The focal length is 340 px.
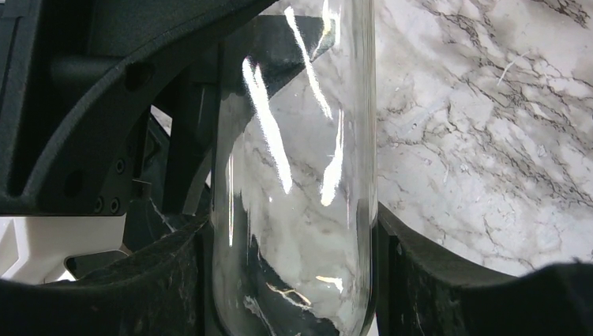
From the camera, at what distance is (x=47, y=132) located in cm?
9.0

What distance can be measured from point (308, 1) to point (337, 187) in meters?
0.063

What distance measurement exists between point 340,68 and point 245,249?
0.222 feet

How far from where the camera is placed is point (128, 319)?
0.204ft

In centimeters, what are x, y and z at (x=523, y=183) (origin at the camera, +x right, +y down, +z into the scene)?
(21.0, 1.5, 30.4)

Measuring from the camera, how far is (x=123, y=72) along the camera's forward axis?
9.0 cm

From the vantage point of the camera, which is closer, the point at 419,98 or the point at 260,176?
the point at 260,176

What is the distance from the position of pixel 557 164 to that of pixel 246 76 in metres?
0.314

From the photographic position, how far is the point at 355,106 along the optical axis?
11.6 cm

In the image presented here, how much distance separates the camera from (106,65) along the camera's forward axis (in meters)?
0.093

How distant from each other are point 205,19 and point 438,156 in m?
0.281

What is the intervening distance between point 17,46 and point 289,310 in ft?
0.331

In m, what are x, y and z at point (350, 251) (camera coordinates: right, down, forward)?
(0.018, 0.027, 0.111)

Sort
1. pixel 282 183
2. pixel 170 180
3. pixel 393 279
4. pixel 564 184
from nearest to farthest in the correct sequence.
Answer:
1. pixel 393 279
2. pixel 282 183
3. pixel 170 180
4. pixel 564 184

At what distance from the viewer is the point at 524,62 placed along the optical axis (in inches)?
11.94

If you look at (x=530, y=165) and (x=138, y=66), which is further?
(x=530, y=165)

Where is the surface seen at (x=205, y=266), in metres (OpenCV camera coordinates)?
(-0.027, 0.029, 0.104)

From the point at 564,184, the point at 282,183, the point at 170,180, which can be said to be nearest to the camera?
the point at 282,183

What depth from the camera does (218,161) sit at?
11.8cm

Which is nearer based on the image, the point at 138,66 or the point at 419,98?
the point at 138,66

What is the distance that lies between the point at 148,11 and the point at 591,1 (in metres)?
0.374

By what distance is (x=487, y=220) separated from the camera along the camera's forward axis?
0.313 metres

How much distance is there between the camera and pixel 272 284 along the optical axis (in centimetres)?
10.8
